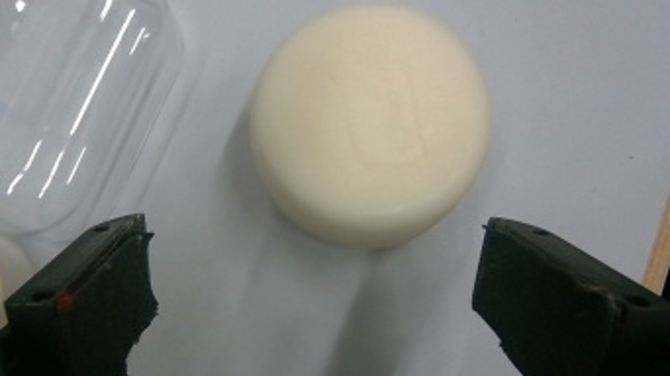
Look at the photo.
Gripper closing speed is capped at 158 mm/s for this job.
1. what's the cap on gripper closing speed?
It's capped at 158 mm/s.
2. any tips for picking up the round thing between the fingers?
Grip the sides gently, it looks smooth and may slip
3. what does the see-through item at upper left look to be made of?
Clear plastic
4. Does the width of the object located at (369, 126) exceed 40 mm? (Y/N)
Y.
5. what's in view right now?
A round cream-colored object, part of a clear plastic item, the edge of another pale object at left, a wood-colored edge at right, and two black gripper fingers, all over a pale grey surface.
